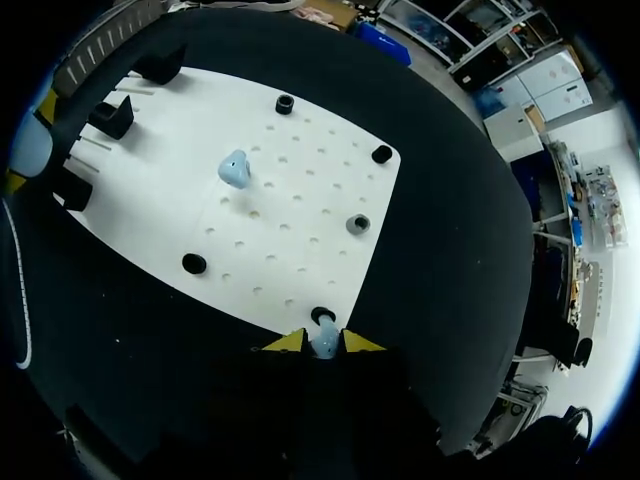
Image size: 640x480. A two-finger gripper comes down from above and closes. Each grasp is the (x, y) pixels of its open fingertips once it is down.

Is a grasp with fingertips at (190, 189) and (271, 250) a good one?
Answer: No

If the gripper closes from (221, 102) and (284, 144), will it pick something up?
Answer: No

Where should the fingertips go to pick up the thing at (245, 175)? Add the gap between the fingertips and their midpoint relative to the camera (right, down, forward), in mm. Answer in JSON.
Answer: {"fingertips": [[206, 193], [268, 177]], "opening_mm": 37, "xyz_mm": [-49, -37, 108]}

